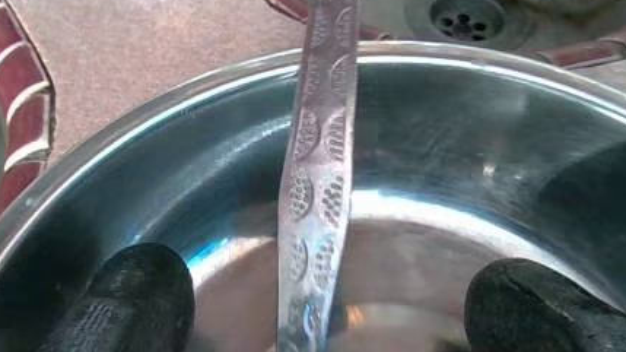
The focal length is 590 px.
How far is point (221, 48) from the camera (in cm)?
15.5
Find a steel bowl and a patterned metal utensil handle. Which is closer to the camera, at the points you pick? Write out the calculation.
Steel bowl: pixel (493, 155), depth ≈ 12.1 cm
Patterned metal utensil handle: pixel (315, 192), depth ≈ 10.1 cm
Comparison: 10.1 < 12.1
Closer: patterned metal utensil handle
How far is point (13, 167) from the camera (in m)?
0.142
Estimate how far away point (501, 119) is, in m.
0.116
